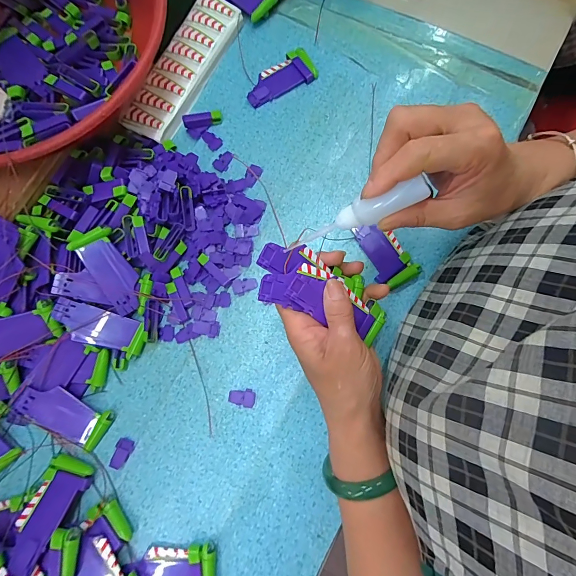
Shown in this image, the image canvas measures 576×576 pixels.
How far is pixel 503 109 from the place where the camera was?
0.398 metres

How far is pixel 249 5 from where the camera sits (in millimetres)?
427

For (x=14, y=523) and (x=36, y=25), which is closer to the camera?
(x=14, y=523)

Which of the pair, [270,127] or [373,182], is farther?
[270,127]

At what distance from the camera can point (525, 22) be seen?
412 millimetres

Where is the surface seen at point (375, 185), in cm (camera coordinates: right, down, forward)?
(5.5, -6.5, 21.6)

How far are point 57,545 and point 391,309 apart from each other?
1.227ft

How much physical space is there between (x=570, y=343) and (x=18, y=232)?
42.4 cm

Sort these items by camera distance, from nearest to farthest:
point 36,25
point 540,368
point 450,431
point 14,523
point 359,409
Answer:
point 540,368
point 450,431
point 359,409
point 14,523
point 36,25

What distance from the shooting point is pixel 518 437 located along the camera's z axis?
158 mm

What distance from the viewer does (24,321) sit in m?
0.347

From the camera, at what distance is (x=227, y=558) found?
0.335m

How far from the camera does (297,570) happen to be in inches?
12.99

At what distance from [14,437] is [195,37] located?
481mm

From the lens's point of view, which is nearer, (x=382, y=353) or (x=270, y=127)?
(x=382, y=353)

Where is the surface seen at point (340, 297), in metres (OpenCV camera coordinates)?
(0.041, 0.007, 0.269)

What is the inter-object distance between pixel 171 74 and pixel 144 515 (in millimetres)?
473

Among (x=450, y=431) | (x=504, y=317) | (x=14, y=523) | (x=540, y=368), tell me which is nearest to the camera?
(x=540, y=368)

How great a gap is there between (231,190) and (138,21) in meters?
0.196

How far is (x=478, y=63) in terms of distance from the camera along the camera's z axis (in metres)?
0.410

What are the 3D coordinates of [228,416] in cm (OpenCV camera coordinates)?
(-6.0, 12.9, 35.6)

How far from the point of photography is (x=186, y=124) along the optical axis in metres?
0.399

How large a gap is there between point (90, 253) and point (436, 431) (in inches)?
13.55
